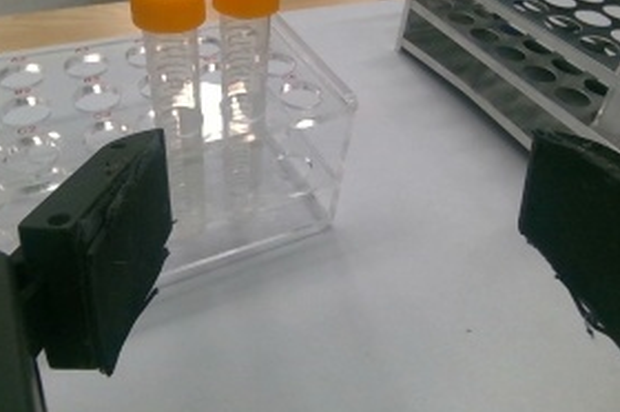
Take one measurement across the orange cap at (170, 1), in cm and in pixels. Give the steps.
True size: about 1.9 cm
Opposite edges: (131, 1), (202, 1)
Size in pixels = 202 - 131 = 71 px
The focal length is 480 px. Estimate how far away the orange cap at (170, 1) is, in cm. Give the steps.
Distance = focal length * true size / size in pixels = 480 * 1.9 / 71 = 12.8 cm
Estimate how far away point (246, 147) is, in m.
0.18
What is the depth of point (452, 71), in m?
0.31
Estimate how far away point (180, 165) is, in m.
0.17
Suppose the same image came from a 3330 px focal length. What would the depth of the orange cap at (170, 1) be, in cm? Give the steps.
Distance = focal length * true size / size in pixels = 3330 * 1.9 / 71 = 89.1 cm
